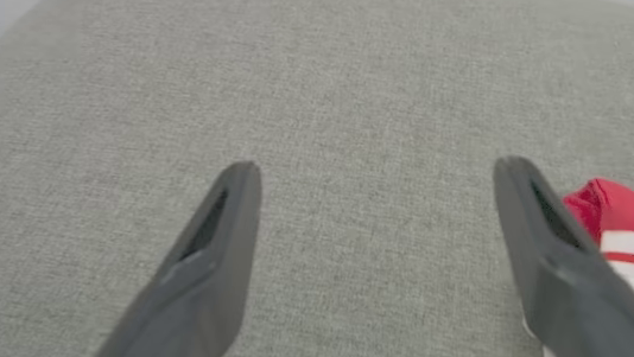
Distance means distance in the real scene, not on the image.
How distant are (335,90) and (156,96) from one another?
91 millimetres

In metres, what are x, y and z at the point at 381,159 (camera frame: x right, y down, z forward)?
(0.030, -0.009, 0.270)

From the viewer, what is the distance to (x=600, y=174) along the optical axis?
0.860ft

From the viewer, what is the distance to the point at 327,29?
1.131ft

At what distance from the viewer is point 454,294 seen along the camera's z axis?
8.85 inches

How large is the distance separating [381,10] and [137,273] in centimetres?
21.6

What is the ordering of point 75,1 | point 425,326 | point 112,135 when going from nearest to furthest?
point 425,326, point 112,135, point 75,1

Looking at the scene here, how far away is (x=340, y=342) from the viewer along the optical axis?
21.6 centimetres

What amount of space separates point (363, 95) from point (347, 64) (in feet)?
0.092

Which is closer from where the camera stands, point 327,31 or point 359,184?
point 359,184

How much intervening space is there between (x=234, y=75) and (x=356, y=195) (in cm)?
10.5

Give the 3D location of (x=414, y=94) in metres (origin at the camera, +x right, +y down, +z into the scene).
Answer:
(0.051, -0.044, 0.301)

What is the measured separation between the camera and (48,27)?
1.173 feet

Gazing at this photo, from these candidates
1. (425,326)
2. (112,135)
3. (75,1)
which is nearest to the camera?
(425,326)

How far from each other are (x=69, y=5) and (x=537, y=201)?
14.37 inches

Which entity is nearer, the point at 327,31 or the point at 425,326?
the point at 425,326

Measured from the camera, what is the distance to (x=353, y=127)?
28.5 centimetres

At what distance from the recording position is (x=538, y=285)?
0.078 metres

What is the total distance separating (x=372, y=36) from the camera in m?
0.339

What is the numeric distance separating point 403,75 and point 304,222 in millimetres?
110

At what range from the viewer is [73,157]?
0.280m

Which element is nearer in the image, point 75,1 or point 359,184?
point 359,184

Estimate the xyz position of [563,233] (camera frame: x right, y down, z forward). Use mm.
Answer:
(34, 8, 81)
